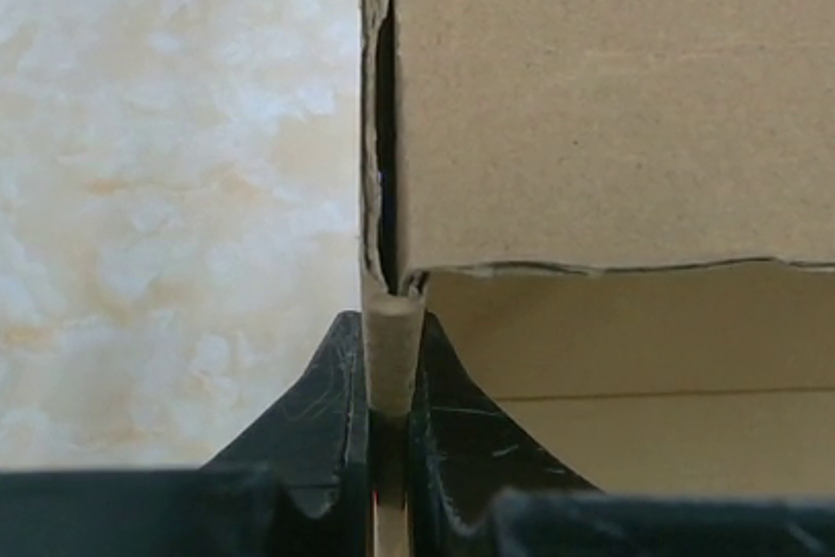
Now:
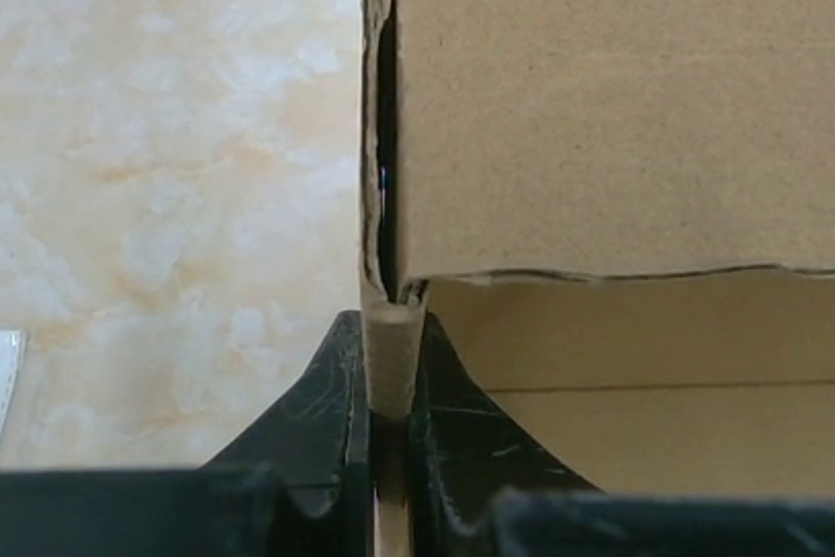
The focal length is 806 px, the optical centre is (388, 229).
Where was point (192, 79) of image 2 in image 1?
[191, 102]
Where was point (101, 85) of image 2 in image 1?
[102, 96]
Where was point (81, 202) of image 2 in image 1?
[66, 209]
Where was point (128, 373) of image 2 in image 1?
[89, 384]
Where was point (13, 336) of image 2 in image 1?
out of view
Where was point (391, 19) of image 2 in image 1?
on the gripper
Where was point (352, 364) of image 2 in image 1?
on the gripper
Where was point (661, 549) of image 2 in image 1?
on the gripper
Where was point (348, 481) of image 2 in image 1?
on the gripper
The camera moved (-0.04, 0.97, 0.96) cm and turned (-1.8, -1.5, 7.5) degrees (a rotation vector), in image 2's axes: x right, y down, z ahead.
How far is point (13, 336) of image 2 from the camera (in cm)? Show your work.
Same point in image 1: out of view, so can't triangulate
Estimated depth ≈ 29.8 cm
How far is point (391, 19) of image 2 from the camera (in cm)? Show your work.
Same point in image 1: it moves with the camera, so can't triangulate
Estimated depth ≈ 9.1 cm
